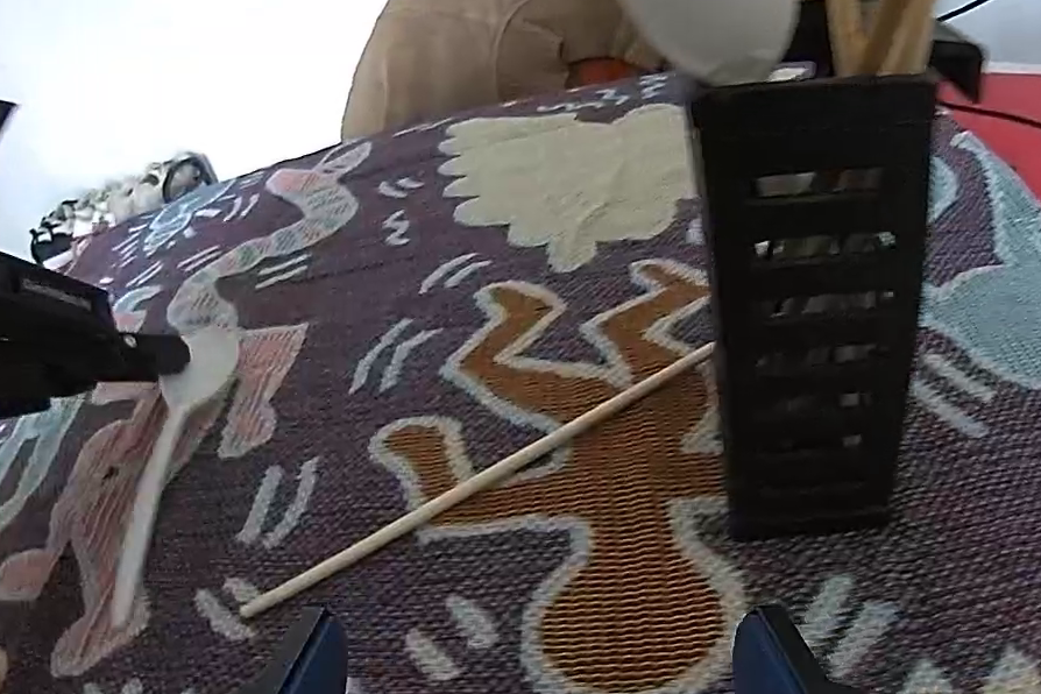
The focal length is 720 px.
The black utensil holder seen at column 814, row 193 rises 4.6 in from the tabletop.
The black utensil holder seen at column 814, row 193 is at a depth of 4.6 in.
